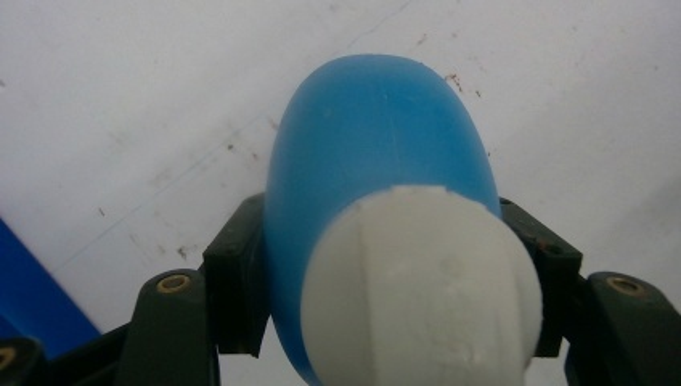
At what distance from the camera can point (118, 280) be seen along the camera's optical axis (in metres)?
0.229

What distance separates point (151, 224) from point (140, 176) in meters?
0.032

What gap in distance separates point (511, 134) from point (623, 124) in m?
0.081

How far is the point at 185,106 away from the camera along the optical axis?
225 mm

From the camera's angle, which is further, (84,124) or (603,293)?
(84,124)

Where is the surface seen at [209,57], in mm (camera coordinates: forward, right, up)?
(225, -85, 88)

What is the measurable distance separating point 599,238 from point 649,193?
4.7 centimetres

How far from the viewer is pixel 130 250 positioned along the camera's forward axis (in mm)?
228

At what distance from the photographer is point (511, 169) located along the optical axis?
0.237 metres

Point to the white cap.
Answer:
(421, 282)

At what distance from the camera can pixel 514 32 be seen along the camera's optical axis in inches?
9.19

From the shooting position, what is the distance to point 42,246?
226mm

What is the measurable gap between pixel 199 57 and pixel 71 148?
10.2 centimetres

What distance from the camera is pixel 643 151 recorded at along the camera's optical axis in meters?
0.241

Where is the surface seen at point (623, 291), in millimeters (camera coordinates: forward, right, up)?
(65, 54, -19)

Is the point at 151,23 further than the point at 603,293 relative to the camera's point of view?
Yes

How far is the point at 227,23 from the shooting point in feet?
0.735
